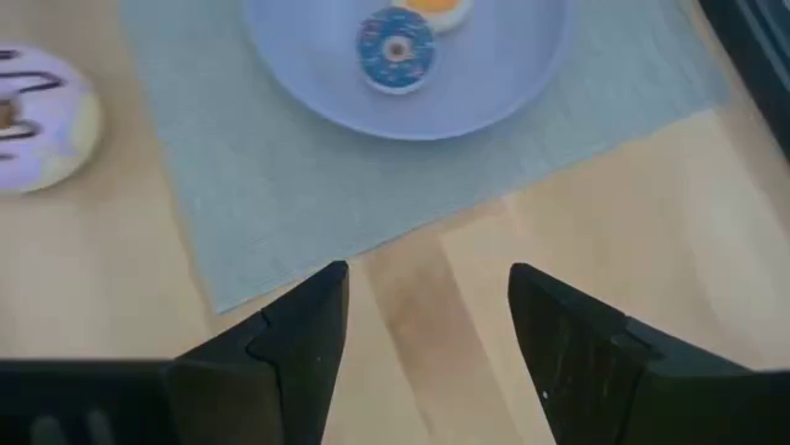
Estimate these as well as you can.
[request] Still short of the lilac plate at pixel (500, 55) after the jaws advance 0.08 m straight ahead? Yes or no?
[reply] Yes
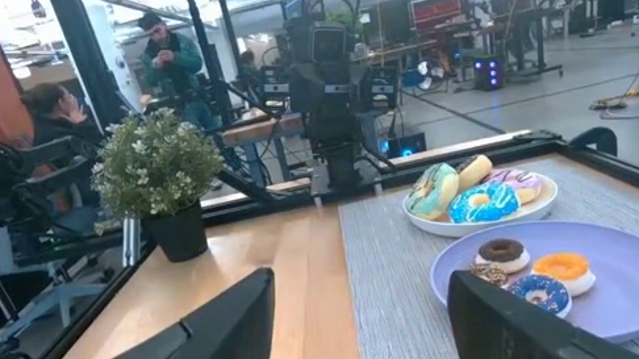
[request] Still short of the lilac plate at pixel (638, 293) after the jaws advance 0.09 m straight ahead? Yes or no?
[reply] Yes
